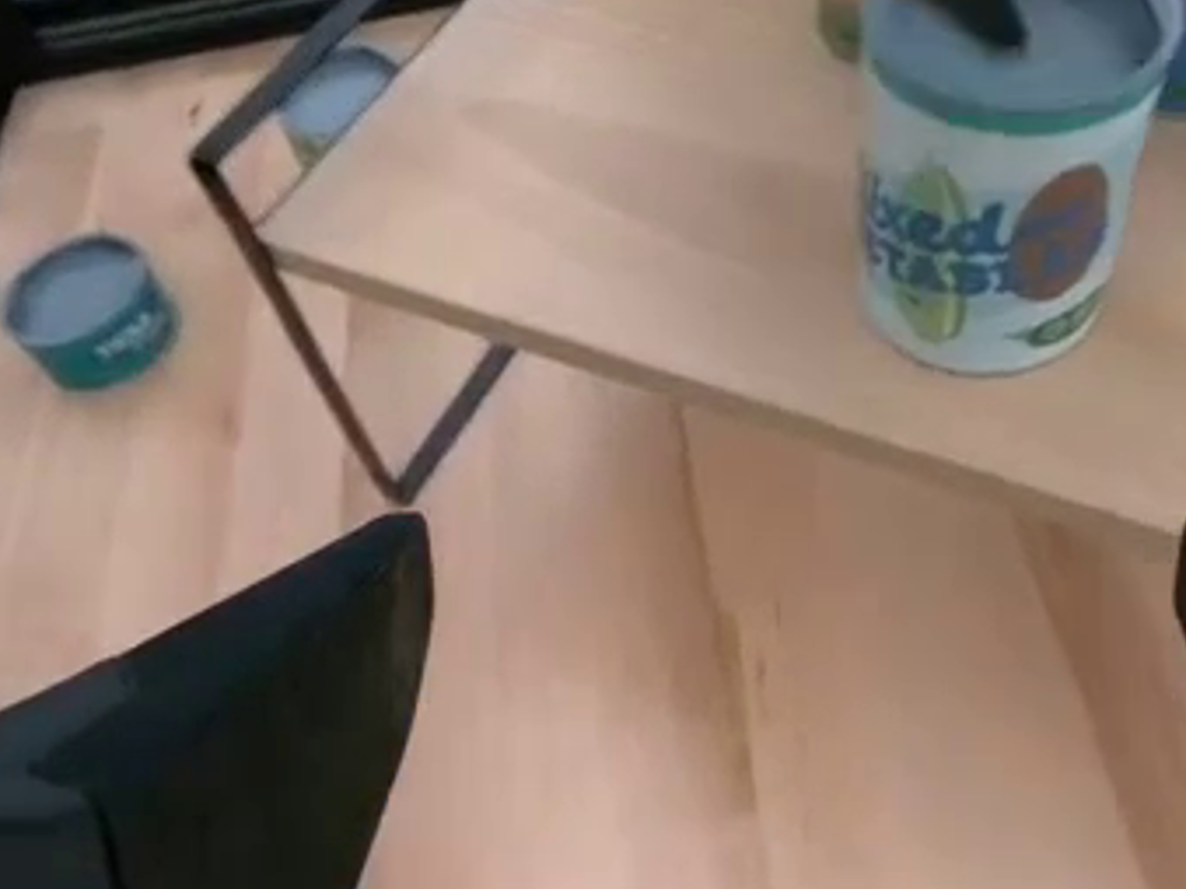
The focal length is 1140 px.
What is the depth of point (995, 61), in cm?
22.0
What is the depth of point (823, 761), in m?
0.365
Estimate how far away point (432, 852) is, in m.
0.358
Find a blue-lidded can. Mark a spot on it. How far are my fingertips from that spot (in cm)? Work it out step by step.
Where the fingertips would meet: at (826, 554), depth ~ 10.9 cm
Blue-lidded can: at (89, 316), depth ~ 47.8 cm
Ahead = object depth - fingertip depth = 47.8 - 10.9 = 36.9 cm
Right of the fingertips ~ -27.6 cm
Down from the fingertips ~ -3.7 cm
Distance = sqrt(ahead**2 + right**2 + down**2) = sqrt(36.9**2 + (-27.6)**2 + (-3.7)**2) = 46.2 cm
